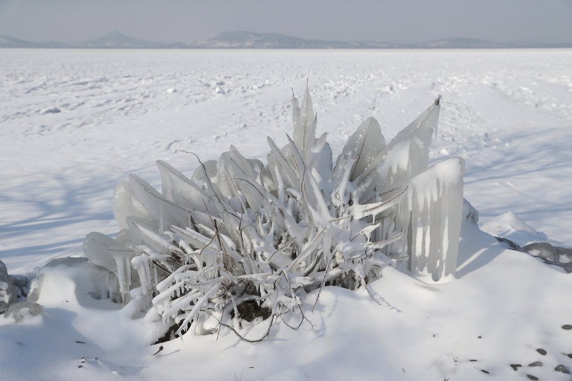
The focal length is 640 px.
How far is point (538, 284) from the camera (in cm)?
301.2
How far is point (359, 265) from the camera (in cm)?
301.8
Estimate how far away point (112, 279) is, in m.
3.30
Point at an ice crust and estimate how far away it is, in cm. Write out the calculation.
Position in the image: (285, 220)
Edge pixels: (92, 261), (461, 185)
Size in the image = √((461 − 92)² + (261 − 185)²) = 377 px
True size ≈ 185.0 cm
Depth = focal length × true size / size in the image = 640 × 185.0 / 377 = 314.1 cm
